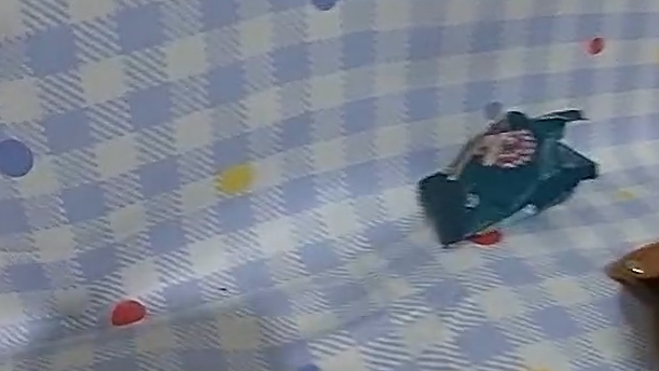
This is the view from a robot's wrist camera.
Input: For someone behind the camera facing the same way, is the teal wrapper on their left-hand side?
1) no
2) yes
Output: 1
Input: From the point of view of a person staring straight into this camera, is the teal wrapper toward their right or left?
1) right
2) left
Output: 2
